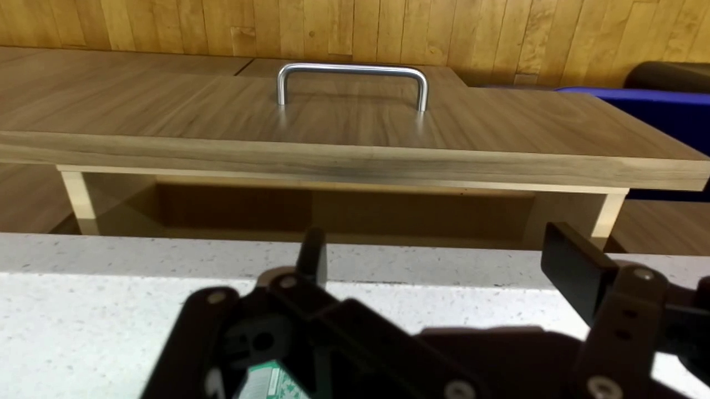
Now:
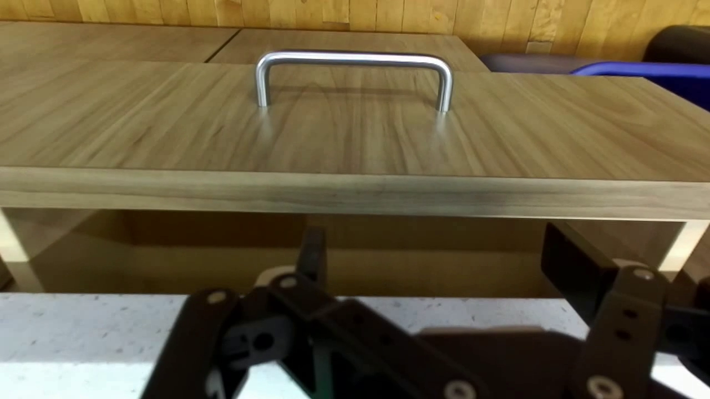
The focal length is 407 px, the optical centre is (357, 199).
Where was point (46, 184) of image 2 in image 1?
[126, 148]
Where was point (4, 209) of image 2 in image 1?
[83, 174]
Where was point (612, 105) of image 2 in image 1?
[556, 109]
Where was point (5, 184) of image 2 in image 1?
[96, 149]
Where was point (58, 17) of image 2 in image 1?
[90, 46]
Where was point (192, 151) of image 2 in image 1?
[231, 129]
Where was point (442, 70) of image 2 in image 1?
[420, 78]
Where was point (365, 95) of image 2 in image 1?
[361, 99]
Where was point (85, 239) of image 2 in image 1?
[133, 210]
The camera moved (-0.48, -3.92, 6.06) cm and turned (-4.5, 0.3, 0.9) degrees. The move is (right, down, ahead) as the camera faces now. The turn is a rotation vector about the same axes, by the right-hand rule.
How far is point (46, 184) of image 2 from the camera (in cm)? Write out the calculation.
In image 1: (126, 148)
Lens distortion: small
With the camera's turn undone = (126, 148) rotated by (4.5, -0.3, -0.9) degrees = (119, 119)
Parallax in x = 119 - 46 = 73 px
Pixels from centre = 119 - 357 = -238 px
Depth = (focal length * move right - pixels from centre * move ahead) / parallax = (407 * (-0.48) - (-238) * 6.06) / 73 = (-195.36 - (-1442.28)) / 73 = 1246.92 / 73 = 17.1 cm
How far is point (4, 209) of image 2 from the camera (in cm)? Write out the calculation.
In image 1: (83, 174)
Lens distortion: small
With the camera's turn undone = (83, 174) rotated by (4.5, -0.3, -0.9) degrees = (77, 146)
Parallax in x = 77 - 4 = 73 px
Pixels from centre = 77 - 357 = -280 px
Depth = (focal length * move right - pixels from centre * move ahead) / parallax = (407 * (-0.48) - (-280) * 6.06) / 73 = (-195.36 - (-1696.8)) / 73 = 1501.44 / 73 = 20.6 cm
